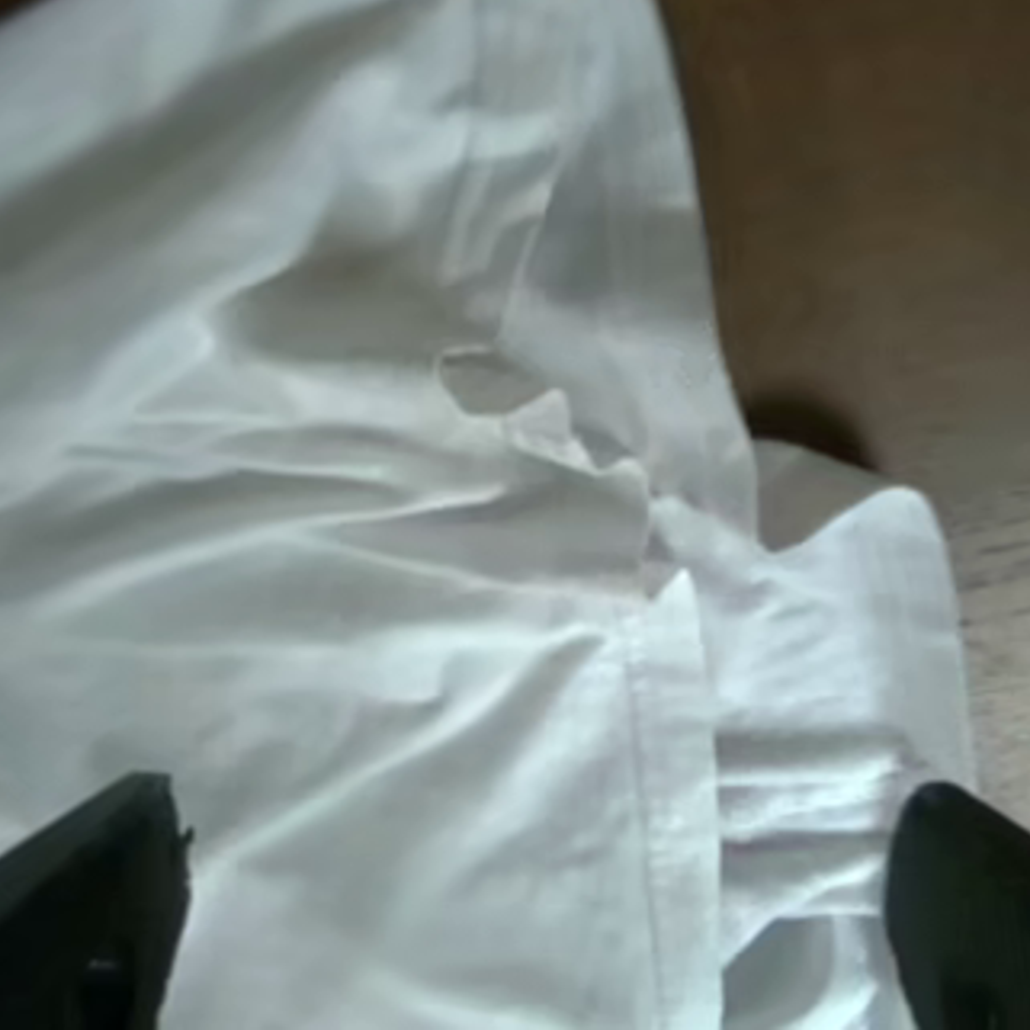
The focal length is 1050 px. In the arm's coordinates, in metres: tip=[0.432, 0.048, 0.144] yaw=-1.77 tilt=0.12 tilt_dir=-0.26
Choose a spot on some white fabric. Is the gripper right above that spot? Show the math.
White fabric: at (129, 415)
Going straight down, the gripper lands at: (534, 396)
Gap right in the picture ≈ -0.096 m
Gap up in the picture ≈ -0.006 m
Picture right, in the arm's axes = (cos(yaw), sin(yaw)) = (cos(-1.77), sin(-1.77)) = (-0.198, -0.980)
Picture up, in the arm's axes = (-sin(yaw), cos(yaw)) = (0.980, -0.198)
Move = gap right × picture right + gap up × picture up = -0.096 × (-0.198, -0.980) + (-0.006) × (0.980, -0.198) = (0.013, 0.095) m
Target = tip + move = (0.432, 0.048) + (0.013, 0.095) = (0.445, 0.143) m
Length of the move = √(0.013² + 0.095²) = 0.096 m
Lined up (within 0.02 m)? 0.096 ≥ 0.02, so no
